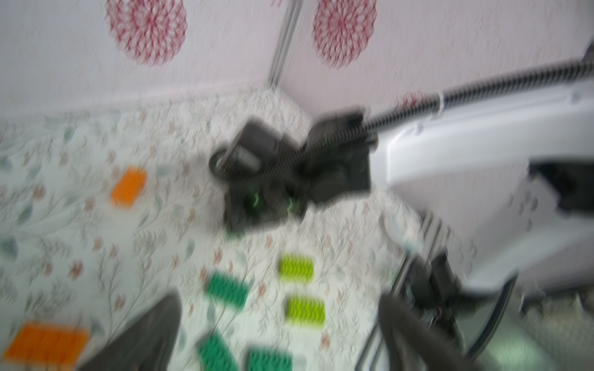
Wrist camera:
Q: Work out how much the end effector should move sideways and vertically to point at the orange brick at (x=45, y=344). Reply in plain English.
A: 27.1 centimeters to the left and 17.4 centimeters down, then it's aligned.
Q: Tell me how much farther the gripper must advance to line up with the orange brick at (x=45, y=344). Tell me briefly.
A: Roughly 7.0 centimeters ahead of the tips.
